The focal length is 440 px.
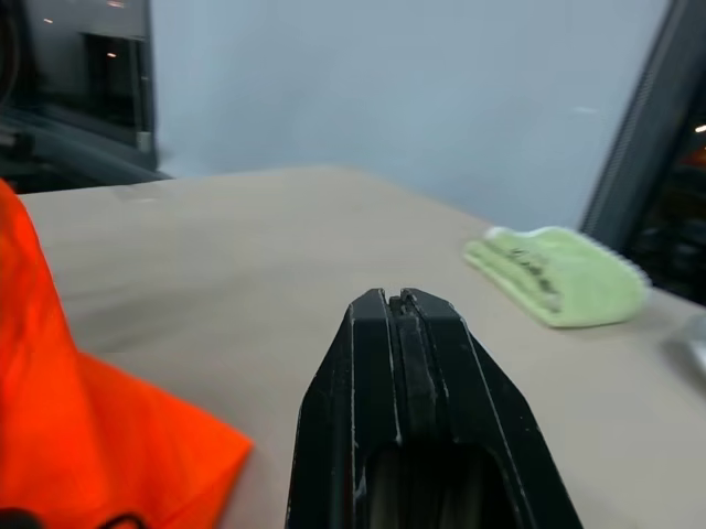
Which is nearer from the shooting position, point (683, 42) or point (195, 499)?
point (195, 499)

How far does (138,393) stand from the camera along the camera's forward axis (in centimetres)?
21.4

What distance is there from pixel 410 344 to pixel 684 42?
788 mm

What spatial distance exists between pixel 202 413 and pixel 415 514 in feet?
0.613

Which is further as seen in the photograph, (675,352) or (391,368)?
(675,352)

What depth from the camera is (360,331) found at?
0.241 ft

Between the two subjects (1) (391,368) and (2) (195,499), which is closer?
(1) (391,368)

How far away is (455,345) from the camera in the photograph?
0.070m

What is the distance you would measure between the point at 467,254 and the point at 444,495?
1.475ft

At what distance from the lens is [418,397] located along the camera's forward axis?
6.2cm

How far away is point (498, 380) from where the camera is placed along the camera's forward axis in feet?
0.215

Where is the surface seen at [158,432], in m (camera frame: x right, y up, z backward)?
(-0.088, -0.079, -0.203)

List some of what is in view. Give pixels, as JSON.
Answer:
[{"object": "pouch", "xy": [66, 419]}]

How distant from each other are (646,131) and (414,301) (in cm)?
73.8

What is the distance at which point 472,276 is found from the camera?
47.0cm

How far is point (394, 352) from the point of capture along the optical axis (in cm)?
6.9

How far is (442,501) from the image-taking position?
0.061 m

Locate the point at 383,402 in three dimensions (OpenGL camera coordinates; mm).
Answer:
(5, -20, -61)
